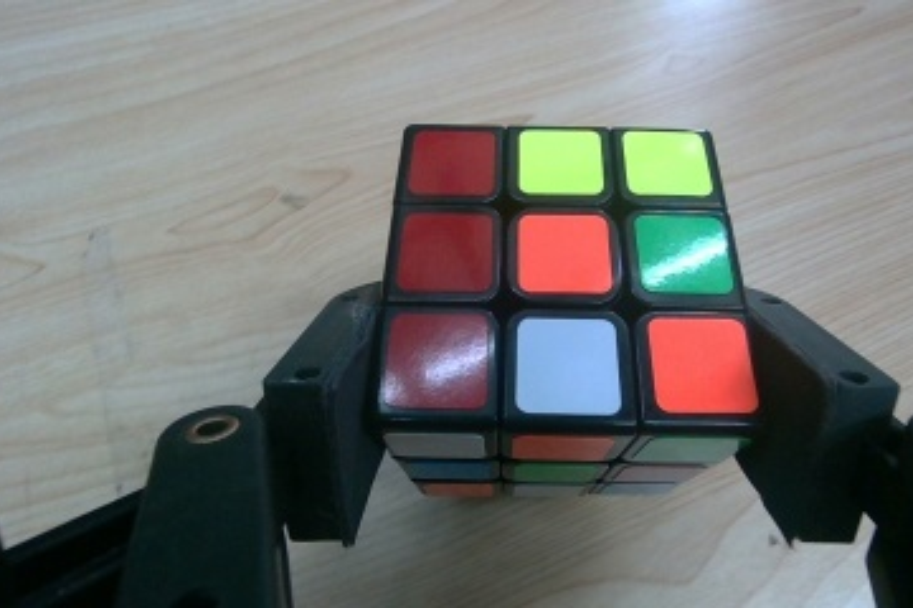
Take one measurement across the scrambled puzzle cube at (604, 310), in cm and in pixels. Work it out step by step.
Actual size ≈ 5.7 cm
Opposite edges: (384, 310), (744, 310)
Apparent size = 744 − 384 = 360 px
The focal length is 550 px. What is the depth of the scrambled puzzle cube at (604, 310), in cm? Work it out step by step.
Depth = focal length × actual size ÷ apparent size = 550 × 5.7 ÷ 360 = 8.7 cm
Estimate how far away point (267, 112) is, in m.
0.206
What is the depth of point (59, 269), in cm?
17.0
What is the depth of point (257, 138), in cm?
20.0
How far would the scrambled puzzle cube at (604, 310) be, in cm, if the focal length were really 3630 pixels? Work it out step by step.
Depth = focal length × actual size ÷ apparent size = 3630 × 5.7 ÷ 360 = 57.5 cm
